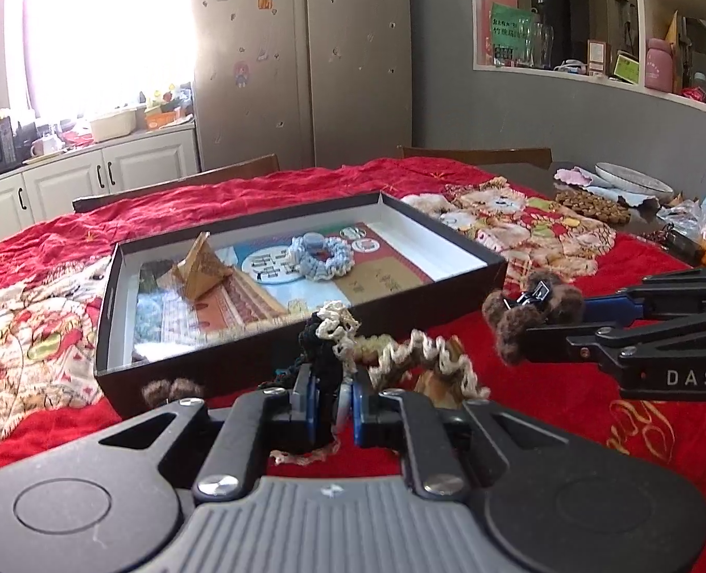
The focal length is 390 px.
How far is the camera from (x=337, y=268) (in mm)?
352

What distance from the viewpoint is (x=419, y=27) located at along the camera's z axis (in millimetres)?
1421

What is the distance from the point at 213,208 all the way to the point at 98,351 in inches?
13.77

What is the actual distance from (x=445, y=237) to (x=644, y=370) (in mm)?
279

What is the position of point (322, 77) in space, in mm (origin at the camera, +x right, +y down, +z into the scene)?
(-113, -825, 1363)

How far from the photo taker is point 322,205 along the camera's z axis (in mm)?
445

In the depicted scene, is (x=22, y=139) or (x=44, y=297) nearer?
(x=44, y=297)

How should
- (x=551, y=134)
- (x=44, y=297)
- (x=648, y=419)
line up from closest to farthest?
(x=648, y=419)
(x=44, y=297)
(x=551, y=134)

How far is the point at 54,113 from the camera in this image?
1.520 meters

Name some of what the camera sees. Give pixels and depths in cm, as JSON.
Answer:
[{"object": "black-and-cream scrunchie", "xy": [330, 345], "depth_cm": 13.8}]

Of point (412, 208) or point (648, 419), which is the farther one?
point (412, 208)

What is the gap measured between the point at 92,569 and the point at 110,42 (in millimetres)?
2409

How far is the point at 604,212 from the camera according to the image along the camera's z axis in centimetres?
56.7

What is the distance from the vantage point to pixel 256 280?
35.2 cm

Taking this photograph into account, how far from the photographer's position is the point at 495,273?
1.003 ft

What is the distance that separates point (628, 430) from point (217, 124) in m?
1.481

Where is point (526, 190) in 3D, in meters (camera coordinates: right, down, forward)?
(0.291, -0.158, 0.583)

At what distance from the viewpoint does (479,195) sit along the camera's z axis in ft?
1.873
